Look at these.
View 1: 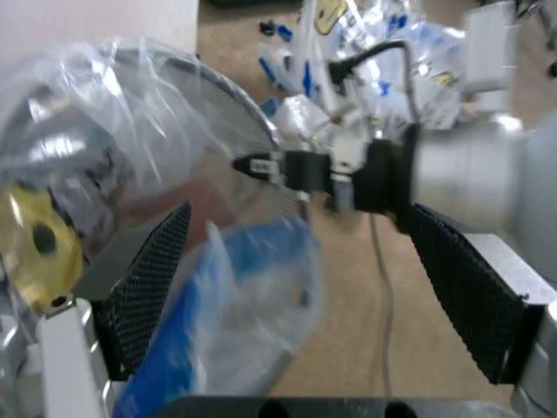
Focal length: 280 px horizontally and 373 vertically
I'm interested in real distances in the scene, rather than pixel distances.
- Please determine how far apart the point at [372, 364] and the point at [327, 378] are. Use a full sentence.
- The point at [372, 364] and the point at [327, 378] sit about 4.3 inches from each other.
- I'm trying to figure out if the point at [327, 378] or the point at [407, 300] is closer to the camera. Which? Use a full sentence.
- Of the point at [327, 378] and the point at [407, 300], the shallower in depth is the point at [327, 378].
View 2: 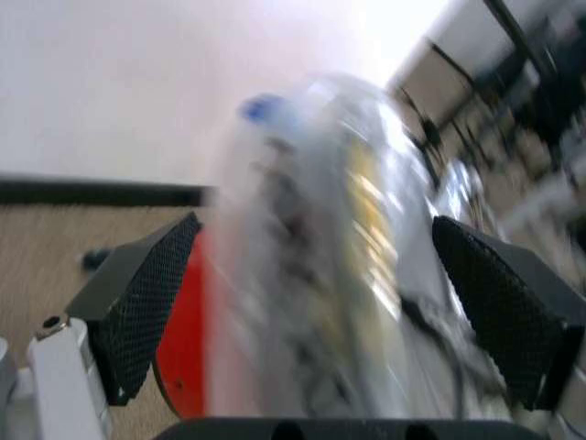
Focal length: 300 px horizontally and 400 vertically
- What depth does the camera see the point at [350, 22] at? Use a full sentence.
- In camera coordinates, the point at [350, 22] has a depth of 19.1 inches.
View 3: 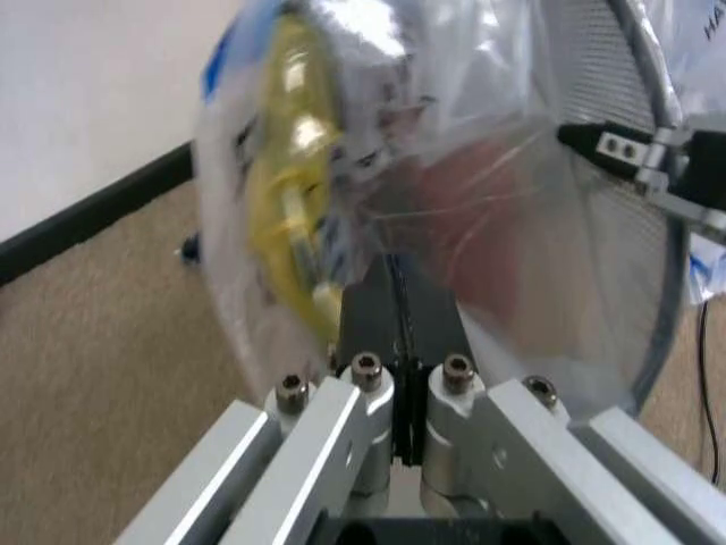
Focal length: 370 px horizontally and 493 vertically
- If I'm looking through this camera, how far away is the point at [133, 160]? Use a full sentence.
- The point at [133, 160] sits 18.7 inches from the camera.
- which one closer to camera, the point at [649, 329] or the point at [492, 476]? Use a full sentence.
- Measured from the camera, the closer of the point at [649, 329] and the point at [492, 476] is the point at [492, 476].
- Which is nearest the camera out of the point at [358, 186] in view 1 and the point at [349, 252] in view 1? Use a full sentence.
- Checking the point at [358, 186] in view 1 against the point at [349, 252] in view 1, the one with less depth is the point at [358, 186] in view 1.
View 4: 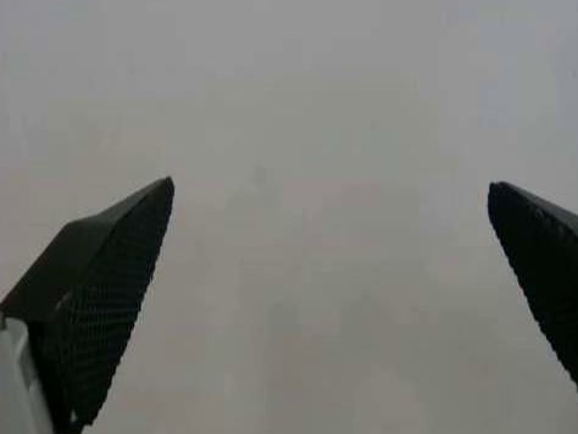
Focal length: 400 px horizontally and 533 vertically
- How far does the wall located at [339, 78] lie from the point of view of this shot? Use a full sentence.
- Along the camera's viewing axis, the wall located at [339, 78] is 16.7 inches out.
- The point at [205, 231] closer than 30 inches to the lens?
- Yes.
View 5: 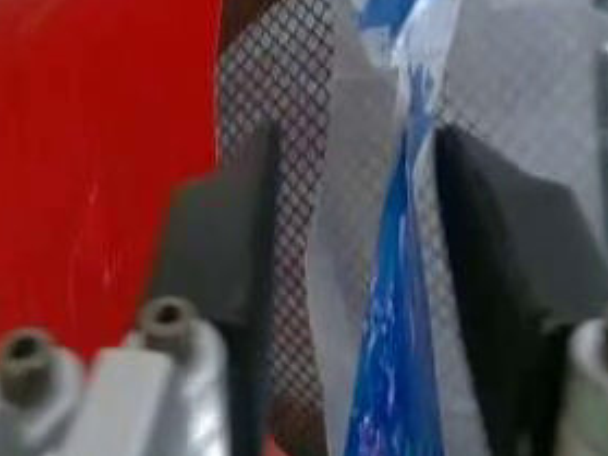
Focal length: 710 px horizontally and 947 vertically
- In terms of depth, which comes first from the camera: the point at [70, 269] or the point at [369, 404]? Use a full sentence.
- Of the point at [70, 269] and the point at [369, 404], the one in front from the camera's view is the point at [369, 404].
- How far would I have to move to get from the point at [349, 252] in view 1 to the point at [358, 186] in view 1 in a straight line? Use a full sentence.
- The point at [349, 252] in view 1 and the point at [358, 186] in view 1 sit about 18.4 inches from each other.
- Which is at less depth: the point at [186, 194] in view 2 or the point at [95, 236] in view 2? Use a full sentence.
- Looking at the point at [186, 194] in view 2 and the point at [95, 236] in view 2, the camera sits closer to the point at [95, 236] in view 2.
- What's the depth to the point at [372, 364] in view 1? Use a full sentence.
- The camera's distance to the point at [372, 364] in view 1 comes out to 23.4 inches.
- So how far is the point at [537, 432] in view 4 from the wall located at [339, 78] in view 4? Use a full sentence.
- distance from the point at [537, 432] in view 4 to the wall located at [339, 78] in view 4 is roughly 16.5 inches
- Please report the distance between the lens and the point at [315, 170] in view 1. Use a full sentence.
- The depth of the point at [315, 170] in view 1 is 9.8 inches.
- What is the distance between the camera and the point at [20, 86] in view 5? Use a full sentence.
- Measured from the camera, the point at [20, 86] in view 5 is 9.8 inches away.
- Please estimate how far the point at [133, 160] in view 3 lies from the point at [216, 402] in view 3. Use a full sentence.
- A string stretched from the point at [133, 160] in view 3 to the point at [216, 402] in view 3 would measure 10.2 inches.
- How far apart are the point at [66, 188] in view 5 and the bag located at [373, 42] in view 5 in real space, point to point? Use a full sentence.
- The vector from the point at [66, 188] in view 5 to the bag located at [373, 42] in view 5 has a length of 5.7 inches.
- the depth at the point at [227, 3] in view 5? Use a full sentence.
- The distance from the camera to the point at [227, 3] in view 5 is 7.9 inches.
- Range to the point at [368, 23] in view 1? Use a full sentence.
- The point at [368, 23] in view 1 has a depth from the camera of 27.0 inches.
